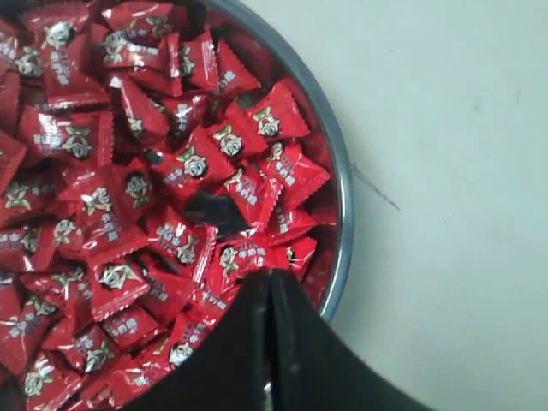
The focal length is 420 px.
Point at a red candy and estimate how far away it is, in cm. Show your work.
Pixel: (286, 164)
Edge pixels: (270, 155), (310, 194)
Size in the image = √((310 - 270)² + (194 - 155)²) = 56 px
Physical size ≈ 3.0 cm
Distance = focal length · physical size / size in the image = 420 · 3.0 / 56 = 22.5 cm
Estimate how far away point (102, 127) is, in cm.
20.3
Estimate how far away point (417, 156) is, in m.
0.247
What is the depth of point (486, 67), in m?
0.247
